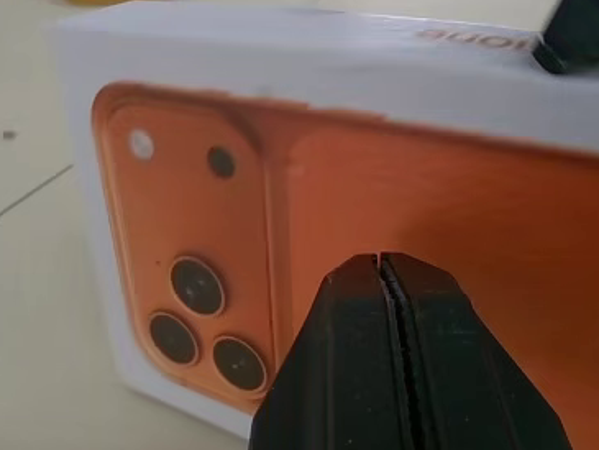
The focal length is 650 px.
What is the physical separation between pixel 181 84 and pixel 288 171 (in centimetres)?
2.7

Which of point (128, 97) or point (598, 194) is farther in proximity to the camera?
point (128, 97)

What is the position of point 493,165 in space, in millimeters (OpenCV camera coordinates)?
(29, -9, 96)

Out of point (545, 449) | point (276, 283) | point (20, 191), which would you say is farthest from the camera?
point (20, 191)

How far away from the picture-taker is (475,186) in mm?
98

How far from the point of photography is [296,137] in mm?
114

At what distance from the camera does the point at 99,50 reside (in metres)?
0.128

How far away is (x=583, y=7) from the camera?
0.310 ft

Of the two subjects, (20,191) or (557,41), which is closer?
(557,41)

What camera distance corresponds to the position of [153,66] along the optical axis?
4.87 inches

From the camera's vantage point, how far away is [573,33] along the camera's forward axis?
96mm

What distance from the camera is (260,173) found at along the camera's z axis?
0.395ft

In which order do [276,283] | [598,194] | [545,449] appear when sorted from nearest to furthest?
[545,449], [598,194], [276,283]

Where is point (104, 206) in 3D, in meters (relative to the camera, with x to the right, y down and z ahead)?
(-0.043, -0.004, 0.145)

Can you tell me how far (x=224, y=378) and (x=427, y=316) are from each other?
0.085m

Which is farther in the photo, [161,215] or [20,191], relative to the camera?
[20,191]

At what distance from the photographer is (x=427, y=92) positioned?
9.8cm

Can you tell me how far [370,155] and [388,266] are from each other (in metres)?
0.021

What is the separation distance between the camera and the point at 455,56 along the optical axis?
99mm

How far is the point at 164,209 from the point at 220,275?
0.018 m

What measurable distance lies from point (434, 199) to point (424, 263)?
0.012m

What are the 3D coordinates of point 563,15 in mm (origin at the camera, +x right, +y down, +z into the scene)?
(40, -32, 96)

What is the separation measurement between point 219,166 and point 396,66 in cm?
4.2
